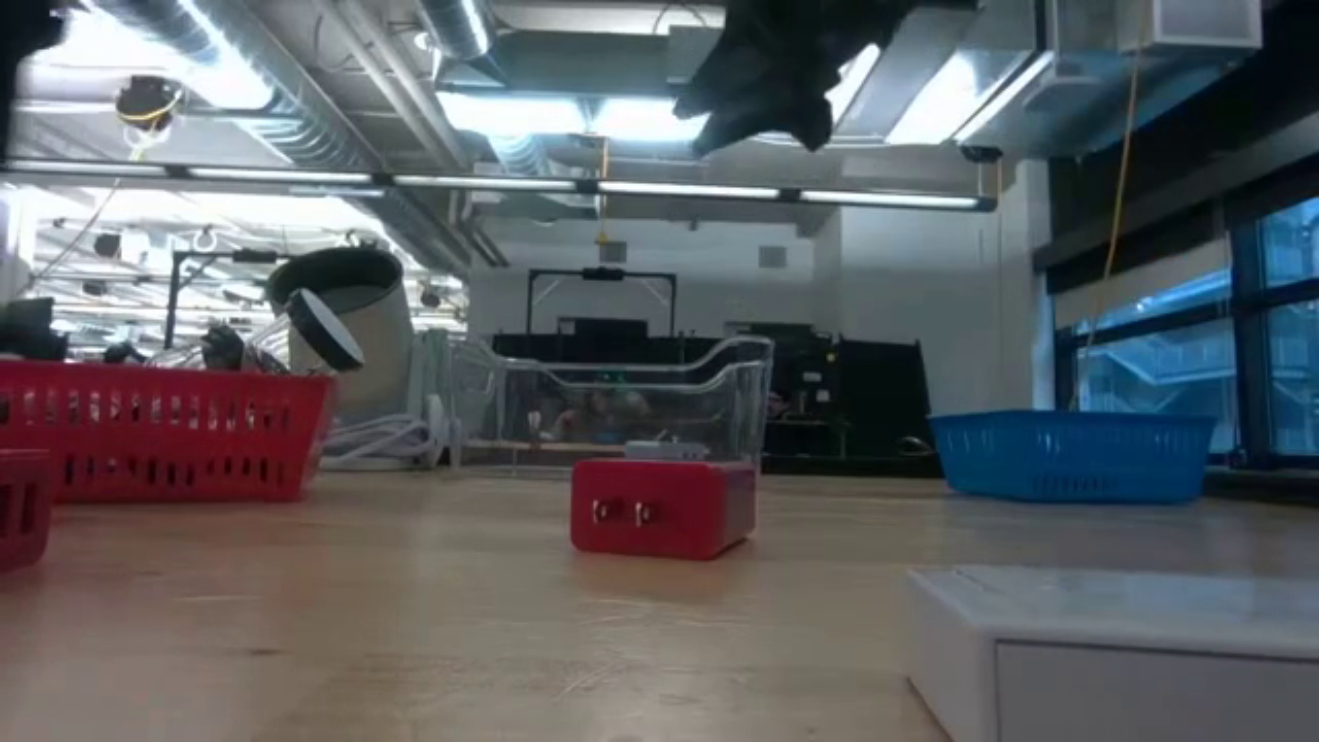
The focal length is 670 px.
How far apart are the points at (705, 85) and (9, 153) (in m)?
0.334
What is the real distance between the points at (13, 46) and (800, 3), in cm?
32.3
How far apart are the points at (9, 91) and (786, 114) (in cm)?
39.6
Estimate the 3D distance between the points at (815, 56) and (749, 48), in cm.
6.8
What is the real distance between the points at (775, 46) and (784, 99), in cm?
9.1
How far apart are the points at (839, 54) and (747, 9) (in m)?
0.072
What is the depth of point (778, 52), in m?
0.385
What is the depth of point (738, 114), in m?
0.469
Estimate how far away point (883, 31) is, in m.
0.427
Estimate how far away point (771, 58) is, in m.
0.390
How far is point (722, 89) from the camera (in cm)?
40.9
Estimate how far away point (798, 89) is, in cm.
46.8
